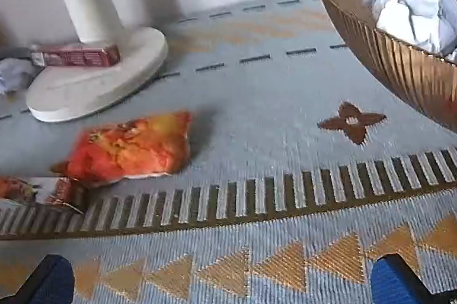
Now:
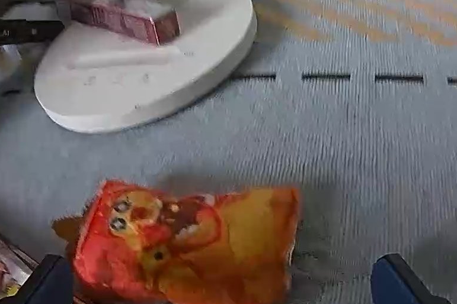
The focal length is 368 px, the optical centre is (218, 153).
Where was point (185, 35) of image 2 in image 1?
[124, 59]
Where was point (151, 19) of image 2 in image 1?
[102, 50]
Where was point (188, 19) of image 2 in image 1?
[125, 51]
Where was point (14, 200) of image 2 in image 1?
[19, 166]
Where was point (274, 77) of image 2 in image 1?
[179, 74]
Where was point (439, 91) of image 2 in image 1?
[281, 59]
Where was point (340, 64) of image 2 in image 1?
[219, 60]
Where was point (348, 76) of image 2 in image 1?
[223, 64]
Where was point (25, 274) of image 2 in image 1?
[37, 178]
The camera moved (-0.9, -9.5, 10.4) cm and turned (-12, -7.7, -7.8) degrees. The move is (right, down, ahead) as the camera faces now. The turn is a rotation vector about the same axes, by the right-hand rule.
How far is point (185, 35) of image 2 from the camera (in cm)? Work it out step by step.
In image 1: (124, 59)
Lens distortion: too large to triangulate
Depth ≈ 21.0 cm
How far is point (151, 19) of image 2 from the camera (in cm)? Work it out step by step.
In image 1: (102, 50)
Lens distortion: too large to triangulate
Depth ≈ 19.9 cm
